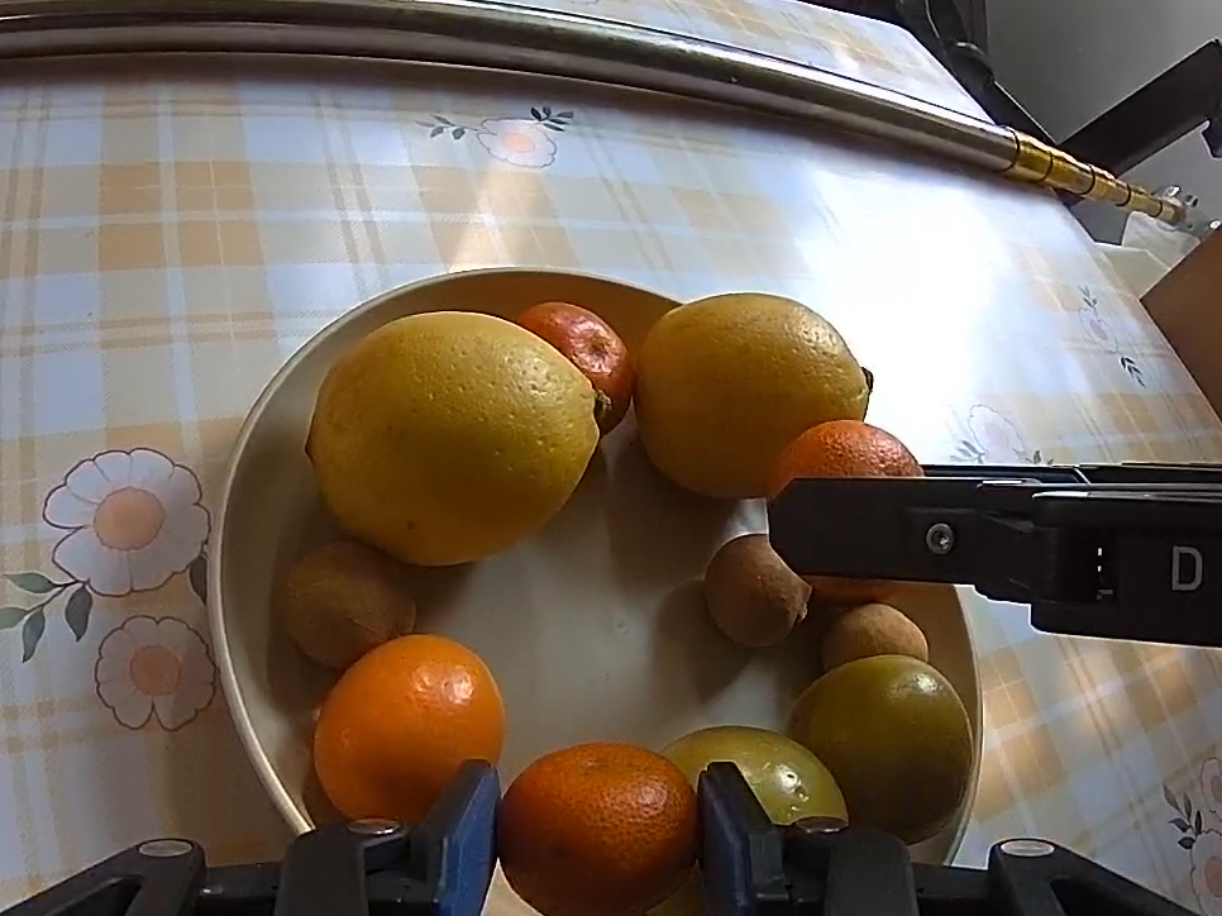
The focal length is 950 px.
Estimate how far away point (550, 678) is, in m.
0.22
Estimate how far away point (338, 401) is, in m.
0.18
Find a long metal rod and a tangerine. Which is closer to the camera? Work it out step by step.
Long metal rod: pixel (74, 15), depth ≈ 24.4 cm
Tangerine: pixel (418, 706), depth ≈ 16.7 cm
Compare the depths: 16.7 < 24.4
Closer: tangerine
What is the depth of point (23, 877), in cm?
15.3
